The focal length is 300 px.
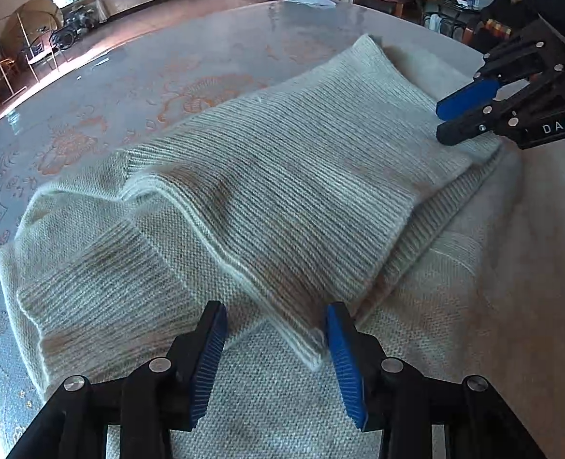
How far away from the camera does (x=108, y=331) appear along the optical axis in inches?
4.29

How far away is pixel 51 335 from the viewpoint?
0.338 ft

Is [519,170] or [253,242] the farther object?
[519,170]

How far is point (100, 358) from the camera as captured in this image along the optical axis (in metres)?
0.101

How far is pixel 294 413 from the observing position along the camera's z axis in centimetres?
10.1

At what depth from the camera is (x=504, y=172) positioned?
0.185 meters

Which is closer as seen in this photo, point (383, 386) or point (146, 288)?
point (383, 386)

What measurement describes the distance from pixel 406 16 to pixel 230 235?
3.355 metres

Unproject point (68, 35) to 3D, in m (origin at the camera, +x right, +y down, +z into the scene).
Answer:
(-4.034, -3.725, 3.613)

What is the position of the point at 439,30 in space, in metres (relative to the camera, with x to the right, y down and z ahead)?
(1.497, -1.885, 2.057)

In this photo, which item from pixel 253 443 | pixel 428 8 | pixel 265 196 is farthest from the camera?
pixel 428 8

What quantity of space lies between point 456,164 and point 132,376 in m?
0.208

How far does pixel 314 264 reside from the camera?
0.125 meters

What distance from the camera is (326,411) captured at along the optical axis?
0.101m

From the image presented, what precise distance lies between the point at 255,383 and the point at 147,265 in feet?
0.234

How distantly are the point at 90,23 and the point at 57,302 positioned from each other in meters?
7.104

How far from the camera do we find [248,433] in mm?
97

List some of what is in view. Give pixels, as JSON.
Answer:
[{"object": "cream sweater", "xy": [284, 193]}, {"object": "round table", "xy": [91, 97]}]
